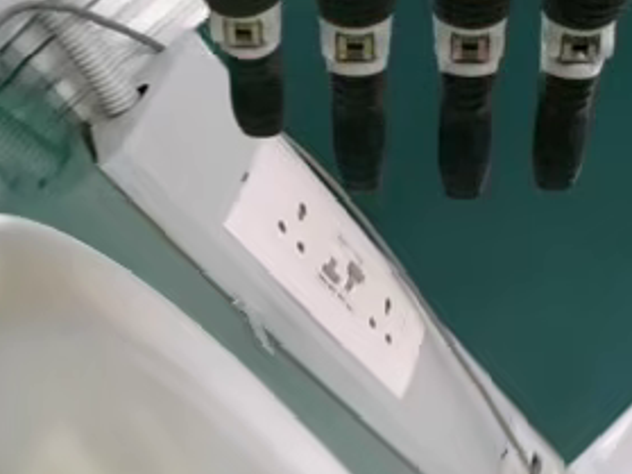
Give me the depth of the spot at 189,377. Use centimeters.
About 29 centimeters.

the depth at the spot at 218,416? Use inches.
About 12 inches.

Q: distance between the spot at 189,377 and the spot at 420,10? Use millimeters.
About 402 millimeters.

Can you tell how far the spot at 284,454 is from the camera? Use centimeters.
About 32 centimeters.

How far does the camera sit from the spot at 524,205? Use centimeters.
About 67 centimeters.

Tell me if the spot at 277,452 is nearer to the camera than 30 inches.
Yes.

